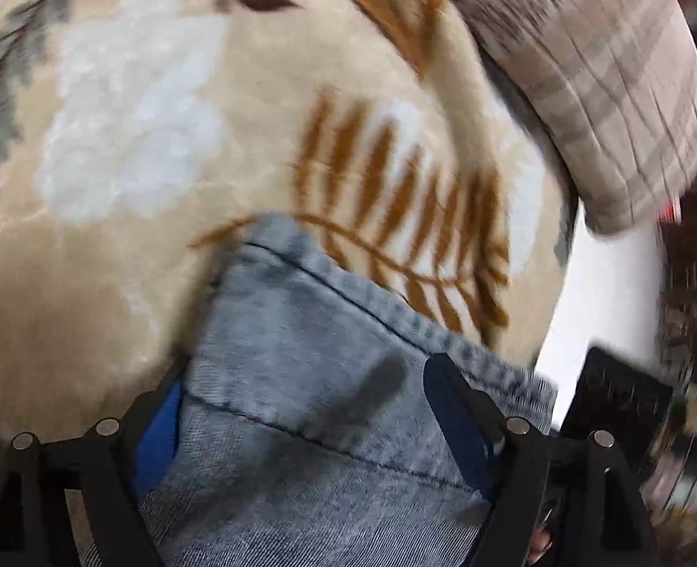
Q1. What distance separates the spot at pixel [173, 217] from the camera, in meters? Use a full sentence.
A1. From where the picture was taken, the spot at pixel [173, 217] is about 0.112m away.

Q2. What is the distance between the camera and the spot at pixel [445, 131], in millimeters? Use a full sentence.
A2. The spot at pixel [445, 131] has a depth from the camera of 156mm.

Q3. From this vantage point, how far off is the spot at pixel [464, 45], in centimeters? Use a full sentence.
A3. The spot at pixel [464, 45] lies at roughly 15.2cm from the camera.

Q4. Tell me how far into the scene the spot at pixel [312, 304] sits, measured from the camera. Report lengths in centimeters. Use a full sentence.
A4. In camera coordinates, the spot at pixel [312, 304] has a depth of 12.5cm.

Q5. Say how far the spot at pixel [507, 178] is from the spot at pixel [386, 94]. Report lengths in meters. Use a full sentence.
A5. Between the spot at pixel [507, 178] and the spot at pixel [386, 94], the distance is 0.091m.

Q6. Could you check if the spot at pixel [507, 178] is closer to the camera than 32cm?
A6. yes

